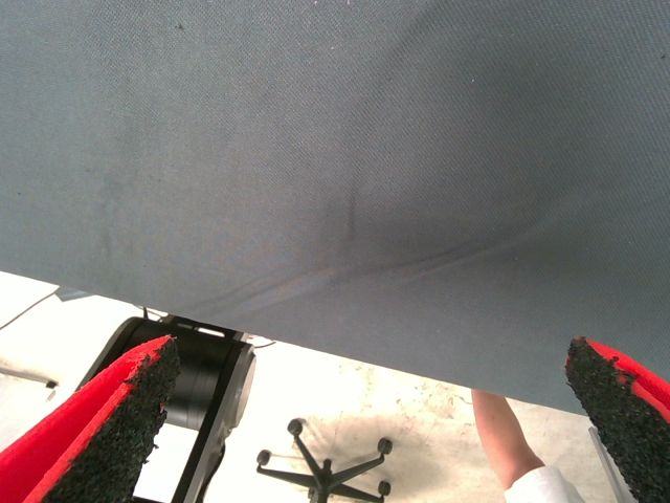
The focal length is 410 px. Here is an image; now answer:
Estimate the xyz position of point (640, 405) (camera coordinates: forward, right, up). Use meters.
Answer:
(0.074, 0.056, -0.027)

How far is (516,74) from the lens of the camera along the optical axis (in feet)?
0.458

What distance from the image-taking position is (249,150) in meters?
0.166

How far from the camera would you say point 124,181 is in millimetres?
180

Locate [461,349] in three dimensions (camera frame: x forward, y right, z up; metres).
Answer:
(0.216, 0.066, -0.048)

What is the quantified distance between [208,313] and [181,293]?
0.059ft

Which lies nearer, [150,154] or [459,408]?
[150,154]

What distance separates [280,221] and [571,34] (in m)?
0.129

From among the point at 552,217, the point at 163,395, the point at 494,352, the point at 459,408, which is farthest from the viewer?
the point at 459,408

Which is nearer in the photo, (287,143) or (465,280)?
(287,143)

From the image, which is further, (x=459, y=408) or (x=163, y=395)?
(x=459, y=408)

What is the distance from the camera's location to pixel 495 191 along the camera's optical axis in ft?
0.540

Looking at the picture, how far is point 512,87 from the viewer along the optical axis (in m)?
0.142

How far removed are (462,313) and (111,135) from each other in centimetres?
17.9

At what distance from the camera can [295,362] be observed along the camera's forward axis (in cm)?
154.9

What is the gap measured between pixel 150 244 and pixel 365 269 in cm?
10.7

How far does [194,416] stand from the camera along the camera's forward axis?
474 millimetres

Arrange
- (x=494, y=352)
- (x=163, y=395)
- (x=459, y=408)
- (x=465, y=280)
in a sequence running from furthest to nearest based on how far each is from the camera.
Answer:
1. (x=459, y=408)
2. (x=494, y=352)
3. (x=465, y=280)
4. (x=163, y=395)

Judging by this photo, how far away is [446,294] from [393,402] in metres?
1.538

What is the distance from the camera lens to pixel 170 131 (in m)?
0.164

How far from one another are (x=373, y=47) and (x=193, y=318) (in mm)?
163

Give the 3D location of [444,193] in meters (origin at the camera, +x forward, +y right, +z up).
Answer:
(0.168, 0.044, 0.027)

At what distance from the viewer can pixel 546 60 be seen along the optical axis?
0.136 meters
